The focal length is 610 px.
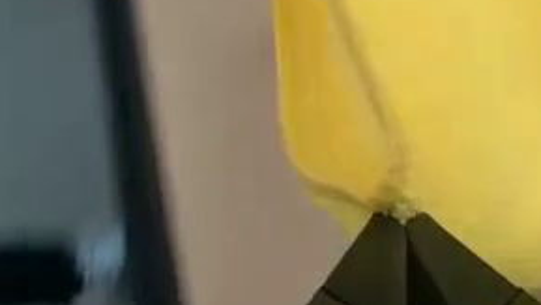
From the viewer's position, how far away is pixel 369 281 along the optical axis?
0.076m

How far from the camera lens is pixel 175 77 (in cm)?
22.2

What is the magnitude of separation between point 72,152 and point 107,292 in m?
0.055

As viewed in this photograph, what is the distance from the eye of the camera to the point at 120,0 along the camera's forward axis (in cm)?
24.5

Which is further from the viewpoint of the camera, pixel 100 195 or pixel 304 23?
pixel 100 195

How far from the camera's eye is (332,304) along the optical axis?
7.1 centimetres

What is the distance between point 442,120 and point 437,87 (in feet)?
0.034

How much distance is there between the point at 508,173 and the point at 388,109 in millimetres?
36

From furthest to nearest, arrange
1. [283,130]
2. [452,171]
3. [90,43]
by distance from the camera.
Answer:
[90,43], [283,130], [452,171]

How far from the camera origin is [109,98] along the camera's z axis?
0.233m

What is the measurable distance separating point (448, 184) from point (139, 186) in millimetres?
111

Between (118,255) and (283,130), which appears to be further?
(118,255)

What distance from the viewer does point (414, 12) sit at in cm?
17.2

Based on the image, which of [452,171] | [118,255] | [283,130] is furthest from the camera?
[118,255]

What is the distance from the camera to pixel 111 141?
0.746ft

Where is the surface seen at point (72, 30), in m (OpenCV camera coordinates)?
(-0.078, -0.049, 0.252)

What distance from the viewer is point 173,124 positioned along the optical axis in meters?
0.216

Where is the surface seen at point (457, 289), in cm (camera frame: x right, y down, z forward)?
(2.3, 1.7, 7.4)

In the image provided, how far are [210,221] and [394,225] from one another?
0.356 ft

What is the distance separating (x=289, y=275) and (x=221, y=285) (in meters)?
0.023

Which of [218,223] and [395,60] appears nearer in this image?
[395,60]

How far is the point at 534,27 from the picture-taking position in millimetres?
160

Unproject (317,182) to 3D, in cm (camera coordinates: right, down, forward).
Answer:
(1.3, 0.8, 16.8)
